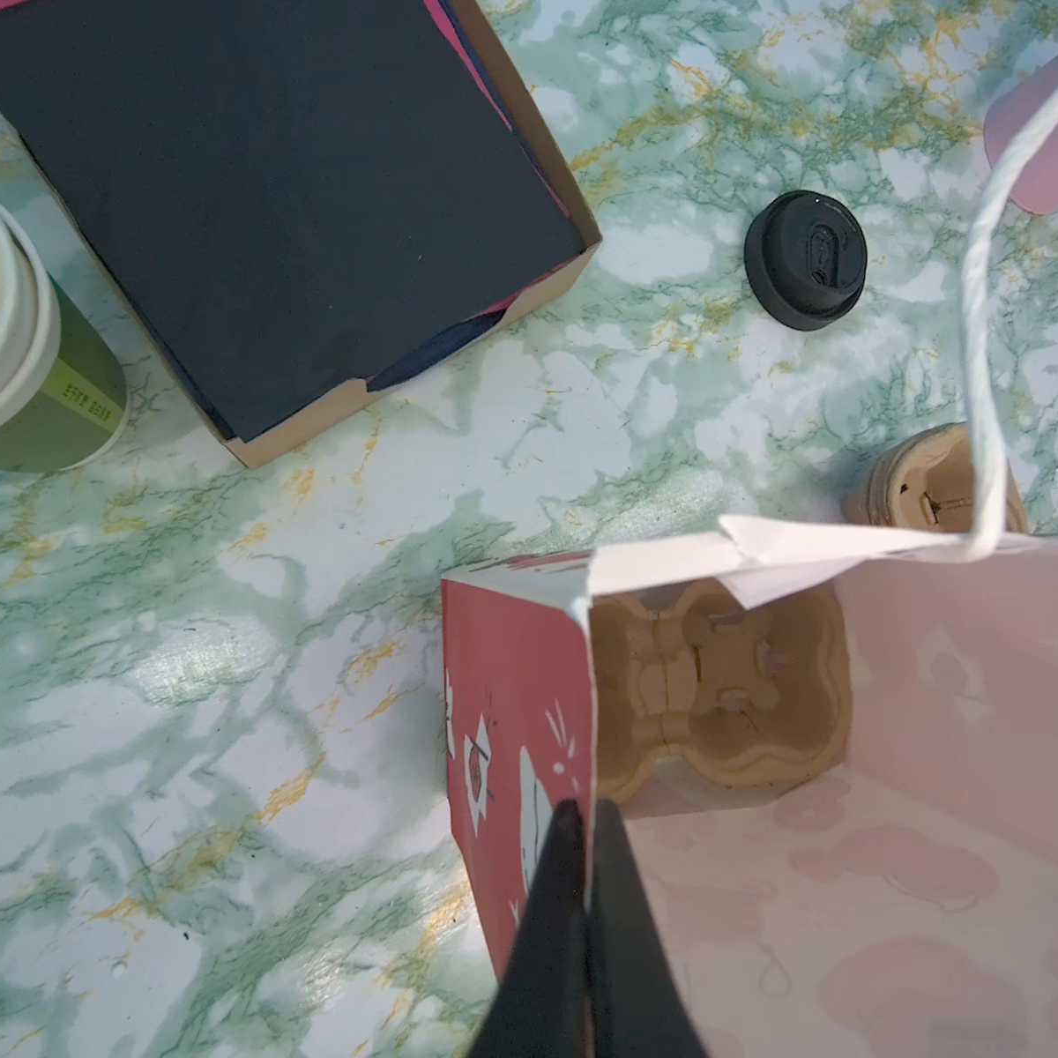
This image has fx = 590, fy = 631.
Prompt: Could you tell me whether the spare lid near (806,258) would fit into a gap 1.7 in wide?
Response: No.

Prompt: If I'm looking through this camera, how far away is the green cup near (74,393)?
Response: 8.7 in.

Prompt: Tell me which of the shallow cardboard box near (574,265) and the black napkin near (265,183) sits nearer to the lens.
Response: The black napkin.

